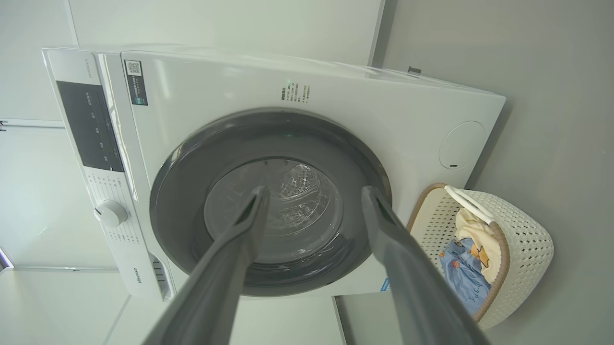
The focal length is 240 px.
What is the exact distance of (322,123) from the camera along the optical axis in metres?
0.37

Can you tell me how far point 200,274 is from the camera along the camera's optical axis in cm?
6.4

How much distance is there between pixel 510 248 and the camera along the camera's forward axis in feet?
1.07

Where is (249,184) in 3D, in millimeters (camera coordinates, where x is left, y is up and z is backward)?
(113, 9, -478)

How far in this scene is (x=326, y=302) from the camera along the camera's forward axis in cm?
136.8

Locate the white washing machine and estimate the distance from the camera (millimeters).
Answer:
[383,120], 424 millimeters

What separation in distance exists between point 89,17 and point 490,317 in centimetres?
142.8

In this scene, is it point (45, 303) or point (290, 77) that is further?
point (45, 303)

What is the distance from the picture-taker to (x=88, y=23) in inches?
31.68

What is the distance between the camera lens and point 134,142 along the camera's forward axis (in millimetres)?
390

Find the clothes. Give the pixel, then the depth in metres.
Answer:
(467, 259), 0.454 metres

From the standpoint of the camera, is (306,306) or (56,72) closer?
(56,72)

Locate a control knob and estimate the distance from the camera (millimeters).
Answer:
[111, 213], 438 millimeters

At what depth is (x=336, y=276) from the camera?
1.934 feet

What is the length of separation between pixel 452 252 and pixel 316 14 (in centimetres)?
91.6

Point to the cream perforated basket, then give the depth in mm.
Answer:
(523,235), 342 mm

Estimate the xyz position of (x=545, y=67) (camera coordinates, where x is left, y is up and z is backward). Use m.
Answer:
(-0.424, 0.214, -0.391)

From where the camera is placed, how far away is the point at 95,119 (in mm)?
370

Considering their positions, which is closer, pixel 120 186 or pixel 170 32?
pixel 120 186

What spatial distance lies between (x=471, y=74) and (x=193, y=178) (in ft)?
2.17

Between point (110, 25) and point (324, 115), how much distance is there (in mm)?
965
